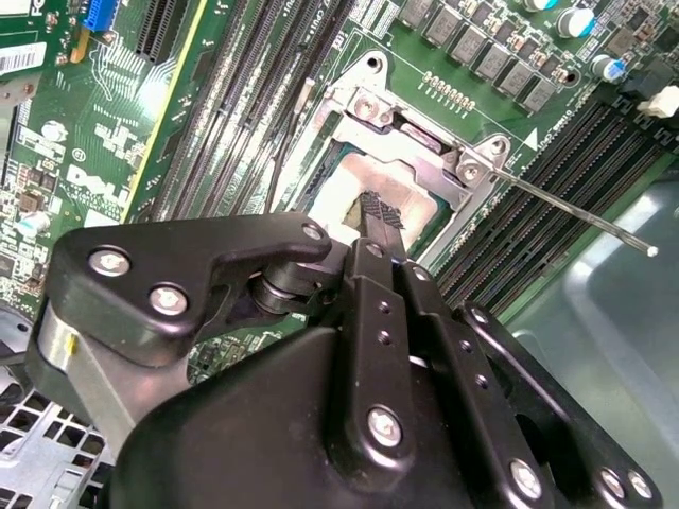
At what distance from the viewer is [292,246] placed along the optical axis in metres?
0.104

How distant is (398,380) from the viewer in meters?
0.073

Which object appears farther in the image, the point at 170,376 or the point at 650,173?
the point at 650,173

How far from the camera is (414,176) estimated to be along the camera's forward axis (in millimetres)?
159

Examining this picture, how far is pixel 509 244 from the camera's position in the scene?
176mm

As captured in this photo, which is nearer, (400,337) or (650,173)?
(400,337)

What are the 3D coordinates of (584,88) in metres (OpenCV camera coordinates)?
(0.087, -0.058, 0.147)

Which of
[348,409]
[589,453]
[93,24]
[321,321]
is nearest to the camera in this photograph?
[348,409]

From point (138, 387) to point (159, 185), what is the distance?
114 millimetres

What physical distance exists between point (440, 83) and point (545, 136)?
1.79 inches

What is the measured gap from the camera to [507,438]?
0.232 feet

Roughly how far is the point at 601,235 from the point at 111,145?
204mm

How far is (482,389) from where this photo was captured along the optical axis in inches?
3.17

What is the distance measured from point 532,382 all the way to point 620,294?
3.53 inches

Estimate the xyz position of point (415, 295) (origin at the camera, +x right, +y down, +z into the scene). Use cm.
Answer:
(2.1, 1.1, 11.3)

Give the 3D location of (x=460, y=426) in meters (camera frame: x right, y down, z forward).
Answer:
(0.022, 0.031, 0.074)

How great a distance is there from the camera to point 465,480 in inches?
2.67

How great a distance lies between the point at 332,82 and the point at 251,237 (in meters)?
0.077

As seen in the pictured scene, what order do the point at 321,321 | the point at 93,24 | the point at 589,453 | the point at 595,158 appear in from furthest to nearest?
the point at 595,158
the point at 93,24
the point at 321,321
the point at 589,453

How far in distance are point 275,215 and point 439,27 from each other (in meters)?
0.081

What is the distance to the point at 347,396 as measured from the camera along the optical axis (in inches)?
2.58

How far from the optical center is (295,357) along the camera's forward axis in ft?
0.251
